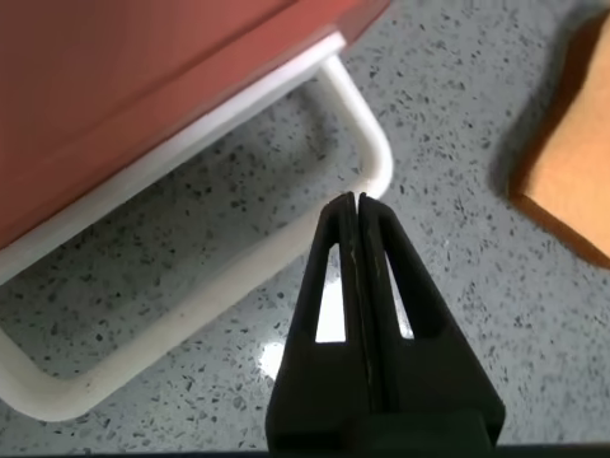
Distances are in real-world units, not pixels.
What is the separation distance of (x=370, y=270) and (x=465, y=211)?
0.429 feet

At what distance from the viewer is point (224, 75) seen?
9.9cm

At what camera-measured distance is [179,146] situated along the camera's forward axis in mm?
117

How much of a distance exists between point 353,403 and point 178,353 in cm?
13.3

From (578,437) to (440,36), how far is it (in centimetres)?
23.4

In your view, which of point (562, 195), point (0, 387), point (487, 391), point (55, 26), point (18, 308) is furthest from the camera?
point (562, 195)

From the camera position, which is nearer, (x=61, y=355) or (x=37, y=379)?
(x=37, y=379)

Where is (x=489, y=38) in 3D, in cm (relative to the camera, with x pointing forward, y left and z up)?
(19.5, -9.0, 9.3)

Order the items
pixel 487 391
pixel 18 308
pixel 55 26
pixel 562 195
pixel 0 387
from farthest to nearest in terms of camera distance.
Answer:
1. pixel 562 195
2. pixel 18 308
3. pixel 0 387
4. pixel 55 26
5. pixel 487 391

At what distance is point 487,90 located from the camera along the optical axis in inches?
7.77

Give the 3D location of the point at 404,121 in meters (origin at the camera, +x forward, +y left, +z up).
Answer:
(0.190, -0.047, 0.050)

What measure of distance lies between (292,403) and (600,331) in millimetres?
235

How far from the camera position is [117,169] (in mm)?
108

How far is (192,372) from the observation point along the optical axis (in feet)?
0.595

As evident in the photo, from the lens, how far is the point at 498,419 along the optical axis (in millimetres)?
62

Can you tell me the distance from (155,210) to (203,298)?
2.13 inches

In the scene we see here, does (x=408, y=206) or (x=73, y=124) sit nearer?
(x=73, y=124)

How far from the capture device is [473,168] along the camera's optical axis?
20.0 cm

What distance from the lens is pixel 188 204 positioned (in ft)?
0.573

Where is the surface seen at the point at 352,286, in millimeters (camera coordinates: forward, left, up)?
(87, -10, -12)

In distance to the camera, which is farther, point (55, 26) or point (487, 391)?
point (55, 26)

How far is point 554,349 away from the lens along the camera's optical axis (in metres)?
0.219

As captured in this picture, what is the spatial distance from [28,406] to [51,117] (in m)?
0.090
